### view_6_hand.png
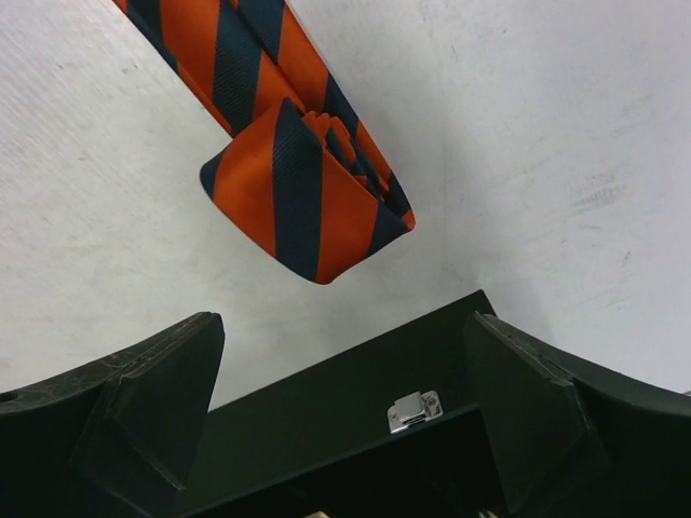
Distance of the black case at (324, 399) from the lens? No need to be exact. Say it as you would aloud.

two hundred seventy-nine millimetres

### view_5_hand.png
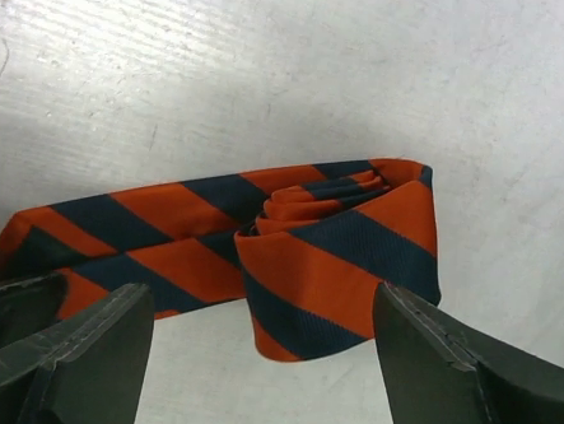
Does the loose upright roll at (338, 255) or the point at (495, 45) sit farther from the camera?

the point at (495, 45)

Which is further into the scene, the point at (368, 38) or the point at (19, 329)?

the point at (368, 38)

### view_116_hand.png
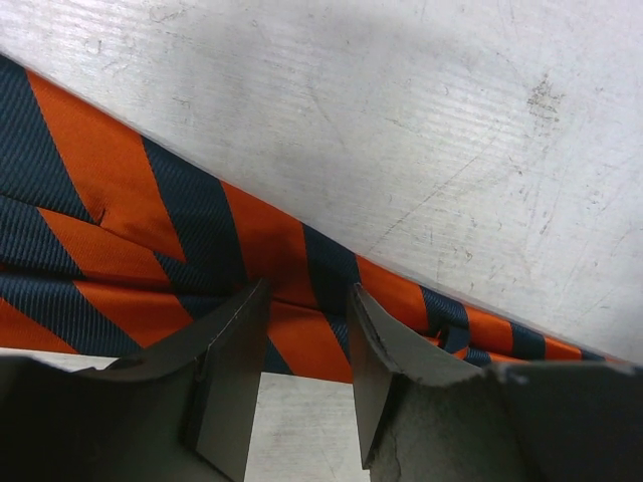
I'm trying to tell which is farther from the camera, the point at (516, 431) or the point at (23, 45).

the point at (23, 45)

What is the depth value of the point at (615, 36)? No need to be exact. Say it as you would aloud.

one hundred forty-six millimetres

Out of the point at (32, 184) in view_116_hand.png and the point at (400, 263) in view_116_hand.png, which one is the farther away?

the point at (400, 263) in view_116_hand.png

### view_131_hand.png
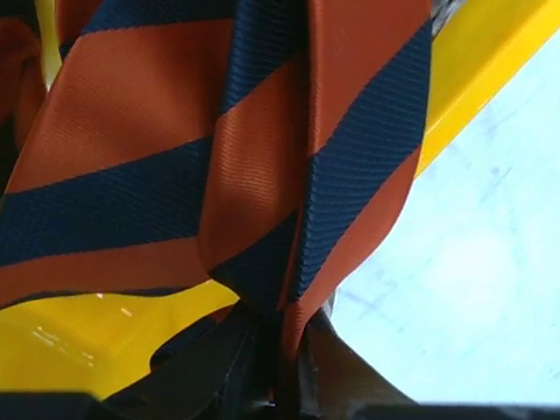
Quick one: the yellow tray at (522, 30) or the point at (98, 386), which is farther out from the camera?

the point at (98, 386)

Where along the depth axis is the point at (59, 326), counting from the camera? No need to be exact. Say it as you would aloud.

two hundred thirty-six millimetres

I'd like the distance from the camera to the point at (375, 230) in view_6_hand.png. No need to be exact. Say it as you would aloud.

one hundred eighty-three millimetres

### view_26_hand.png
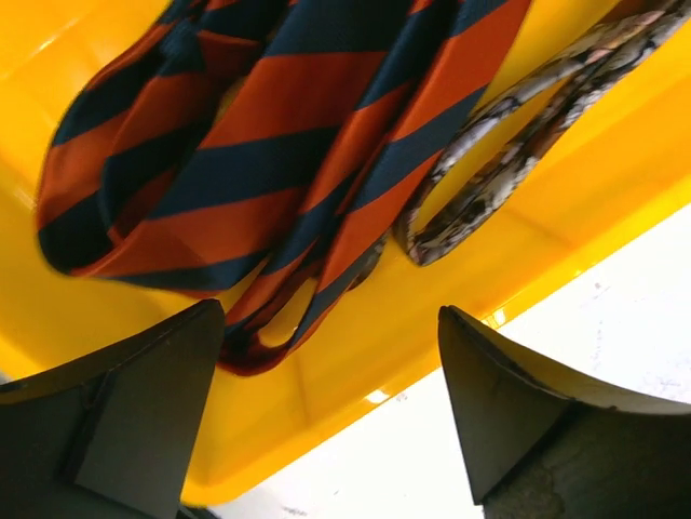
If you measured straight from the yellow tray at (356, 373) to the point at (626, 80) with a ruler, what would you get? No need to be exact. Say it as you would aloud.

one hundred eighty-two millimetres

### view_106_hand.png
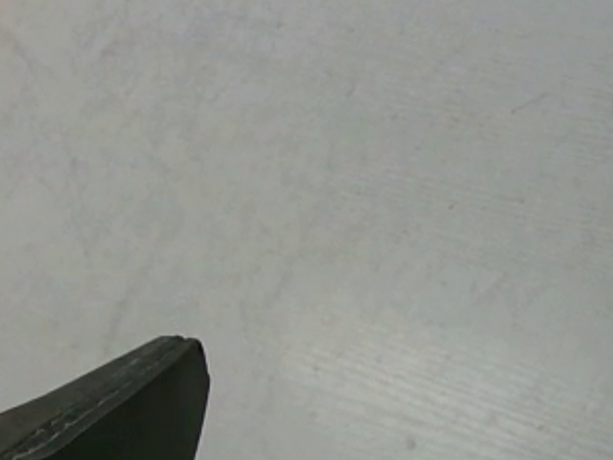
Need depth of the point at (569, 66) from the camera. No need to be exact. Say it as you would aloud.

four hundred forty-nine millimetres

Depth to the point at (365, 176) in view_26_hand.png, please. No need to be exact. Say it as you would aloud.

one hundred thirty-four millimetres

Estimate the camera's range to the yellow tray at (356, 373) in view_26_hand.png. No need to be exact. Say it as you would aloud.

one hundred seventy-nine millimetres

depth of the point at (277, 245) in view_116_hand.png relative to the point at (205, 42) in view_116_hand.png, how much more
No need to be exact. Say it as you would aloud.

thirty-two millimetres

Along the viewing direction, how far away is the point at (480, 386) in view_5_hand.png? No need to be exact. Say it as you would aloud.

seventy-nine millimetres

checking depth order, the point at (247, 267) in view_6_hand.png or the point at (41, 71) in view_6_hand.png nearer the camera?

the point at (41, 71) in view_6_hand.png

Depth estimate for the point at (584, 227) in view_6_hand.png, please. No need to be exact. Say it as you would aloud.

two hundred fifty-three millimetres

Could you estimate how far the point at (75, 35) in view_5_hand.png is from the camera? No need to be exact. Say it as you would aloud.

two hundred nine millimetres

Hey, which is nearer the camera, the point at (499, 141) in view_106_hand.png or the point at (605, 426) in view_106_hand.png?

the point at (605, 426) in view_106_hand.png

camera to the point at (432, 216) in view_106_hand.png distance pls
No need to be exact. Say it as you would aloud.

four hundred thirty-eight millimetres

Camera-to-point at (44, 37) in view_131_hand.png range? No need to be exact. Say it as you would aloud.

one hundred ninety-eight millimetres

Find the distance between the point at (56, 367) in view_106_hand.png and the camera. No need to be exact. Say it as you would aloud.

four hundred seventy-eight millimetres

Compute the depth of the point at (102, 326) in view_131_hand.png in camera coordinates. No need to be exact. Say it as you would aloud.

two hundred forty-one millimetres

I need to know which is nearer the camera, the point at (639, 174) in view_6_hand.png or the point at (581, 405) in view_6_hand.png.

the point at (581, 405) in view_6_hand.png

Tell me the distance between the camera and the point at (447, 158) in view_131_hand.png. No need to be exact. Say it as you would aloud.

two hundred fifty-eight millimetres

